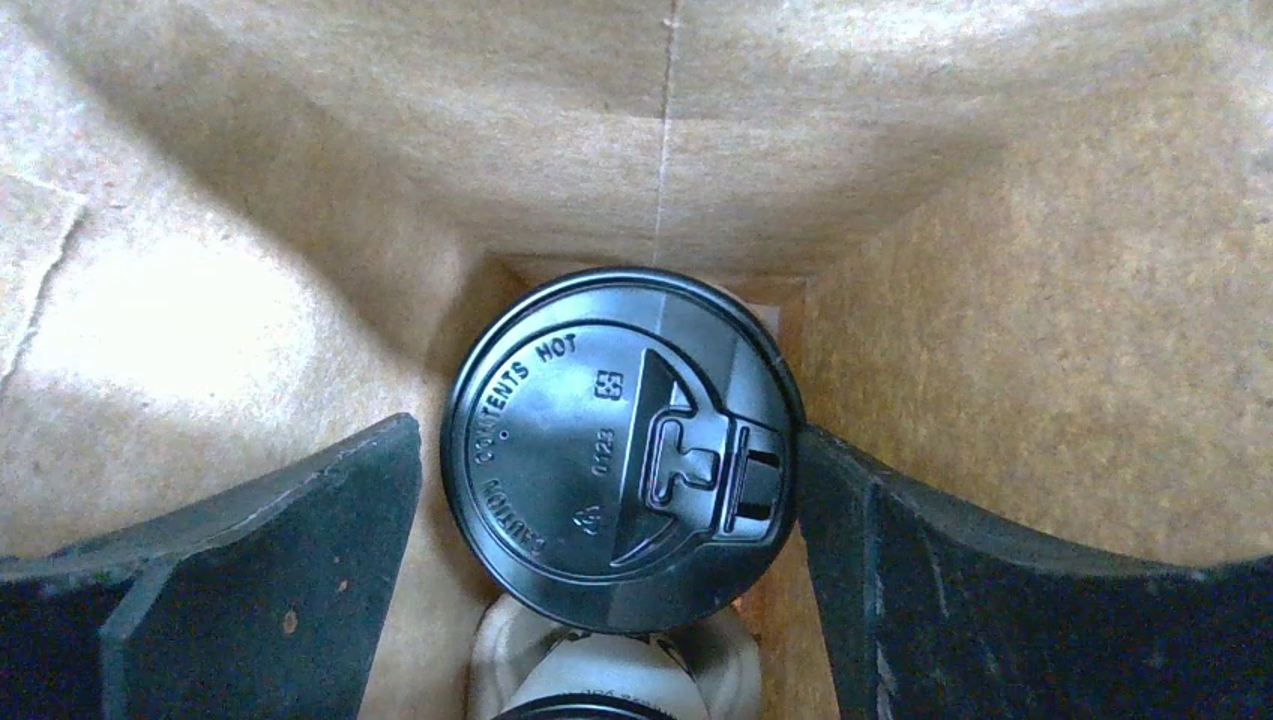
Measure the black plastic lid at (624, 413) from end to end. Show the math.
True span ≈ 7.8 cm
Edges: (603, 632), (638, 269)
Span in pixels = √((638 − 603)² + (632 − 269)²) = 365 px
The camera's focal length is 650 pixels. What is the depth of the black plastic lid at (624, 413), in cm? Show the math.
Distance from the camera = focal length × true span / span in pixels = 650 × 7.8 / 365 = 13.9 cm
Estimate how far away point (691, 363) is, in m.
0.136
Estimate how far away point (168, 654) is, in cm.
6.9
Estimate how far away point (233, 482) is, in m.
0.108
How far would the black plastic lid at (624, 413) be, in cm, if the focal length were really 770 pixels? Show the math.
Distance from the camera = focal length × true span / span in pixels = 770 × 7.8 / 365 = 16.5 cm
